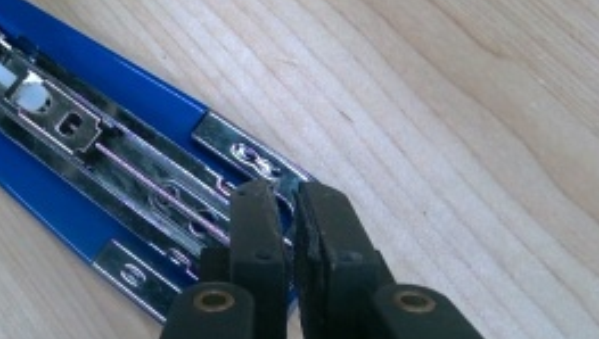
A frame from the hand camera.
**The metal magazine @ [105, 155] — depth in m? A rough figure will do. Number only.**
0.13

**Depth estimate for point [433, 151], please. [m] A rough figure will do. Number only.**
0.15

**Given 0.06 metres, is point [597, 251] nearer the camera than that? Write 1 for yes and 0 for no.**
0

